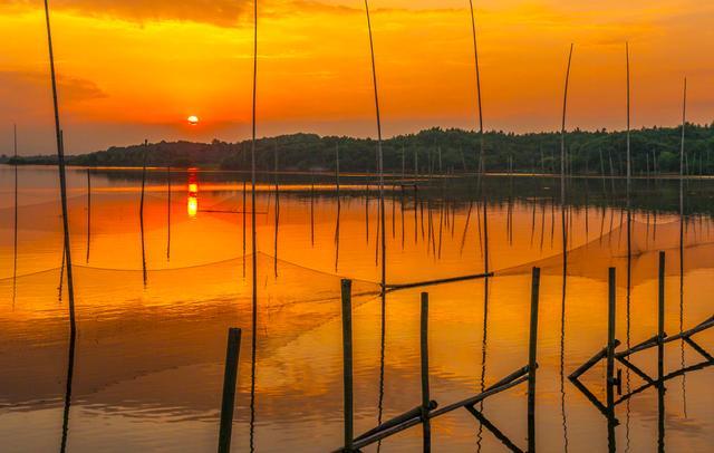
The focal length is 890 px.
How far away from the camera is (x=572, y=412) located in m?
9.29

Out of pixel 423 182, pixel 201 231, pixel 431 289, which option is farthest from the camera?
pixel 423 182

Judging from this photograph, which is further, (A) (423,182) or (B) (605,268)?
(A) (423,182)

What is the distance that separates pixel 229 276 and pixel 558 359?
26.7ft

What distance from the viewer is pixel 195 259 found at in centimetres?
2322

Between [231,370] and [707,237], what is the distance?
79.3ft

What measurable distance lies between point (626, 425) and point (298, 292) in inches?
305

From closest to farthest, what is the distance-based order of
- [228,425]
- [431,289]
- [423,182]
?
1. [228,425]
2. [431,289]
3. [423,182]

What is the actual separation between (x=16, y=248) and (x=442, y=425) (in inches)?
716

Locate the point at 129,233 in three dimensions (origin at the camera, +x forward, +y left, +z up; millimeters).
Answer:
(29141, 7434, -237)

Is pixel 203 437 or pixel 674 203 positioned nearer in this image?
pixel 203 437

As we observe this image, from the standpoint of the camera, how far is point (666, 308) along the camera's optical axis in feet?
49.0

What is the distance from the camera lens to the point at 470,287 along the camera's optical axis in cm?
1698

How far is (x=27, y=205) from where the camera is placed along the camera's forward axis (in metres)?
39.9

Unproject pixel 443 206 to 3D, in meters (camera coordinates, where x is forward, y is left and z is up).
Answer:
(41.97, -4.08, 0.92)

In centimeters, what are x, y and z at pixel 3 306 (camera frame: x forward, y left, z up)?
(1407, 558, -126)

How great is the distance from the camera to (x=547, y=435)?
342 inches

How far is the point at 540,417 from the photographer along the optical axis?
9133mm

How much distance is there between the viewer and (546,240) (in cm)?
2778

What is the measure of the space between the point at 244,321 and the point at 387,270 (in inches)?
292

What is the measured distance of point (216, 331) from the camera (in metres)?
12.8

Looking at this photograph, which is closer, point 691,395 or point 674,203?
point 691,395

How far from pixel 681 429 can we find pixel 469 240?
18.6 meters
